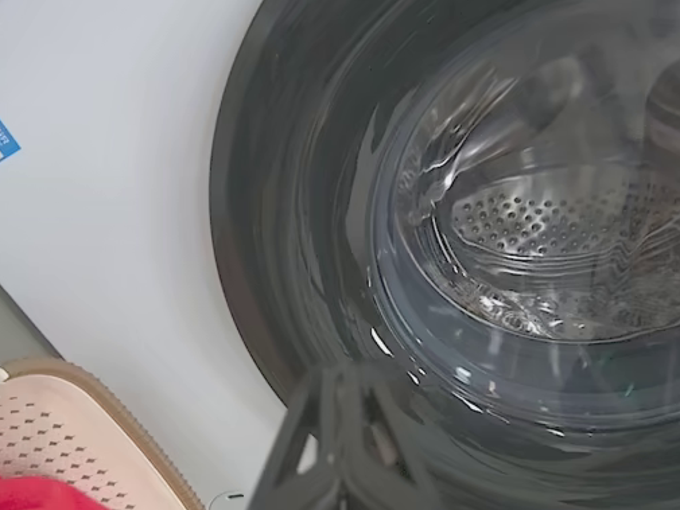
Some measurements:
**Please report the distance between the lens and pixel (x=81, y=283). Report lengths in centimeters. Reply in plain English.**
From the viewpoint of this photo, pixel (x=81, y=283) is 58.9 centimeters away.

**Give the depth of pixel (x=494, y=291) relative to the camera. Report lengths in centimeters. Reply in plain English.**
The distance between the lens and pixel (x=494, y=291) is 52.2 centimeters.

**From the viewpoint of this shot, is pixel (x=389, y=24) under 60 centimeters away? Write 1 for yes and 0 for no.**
1

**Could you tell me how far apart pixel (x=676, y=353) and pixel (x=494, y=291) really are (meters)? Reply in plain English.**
The direct distance between pixel (x=676, y=353) and pixel (x=494, y=291) works out to 0.151 meters.

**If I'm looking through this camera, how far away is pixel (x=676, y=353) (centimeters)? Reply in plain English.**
Pixel (x=676, y=353) has a depth from the camera of 50.9 centimeters.

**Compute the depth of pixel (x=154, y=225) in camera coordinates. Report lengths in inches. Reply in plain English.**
Along the camera's viewing axis, pixel (x=154, y=225) is 21.6 inches out.

